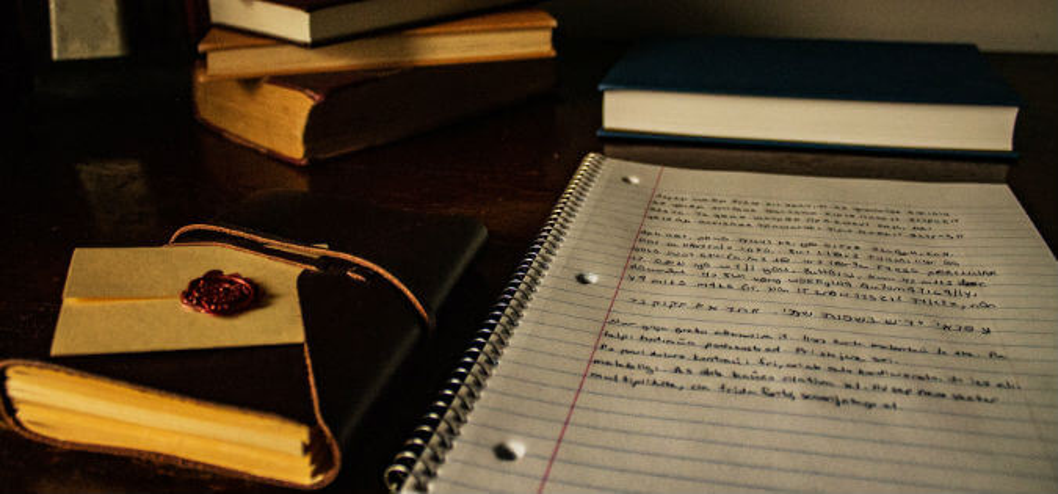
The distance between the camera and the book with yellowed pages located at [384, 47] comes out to 0.736 m.
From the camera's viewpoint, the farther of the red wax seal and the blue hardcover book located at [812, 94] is the blue hardcover book.
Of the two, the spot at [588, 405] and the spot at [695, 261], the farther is the spot at [695, 261].
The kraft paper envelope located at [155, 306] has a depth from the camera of 0.481 m.
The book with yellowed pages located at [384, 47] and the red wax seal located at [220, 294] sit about 0.289 m from each other.
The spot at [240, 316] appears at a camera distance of 0.476 m.
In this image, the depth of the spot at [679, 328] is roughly 0.507 m.
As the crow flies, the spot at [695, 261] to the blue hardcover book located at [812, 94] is 0.189 m.
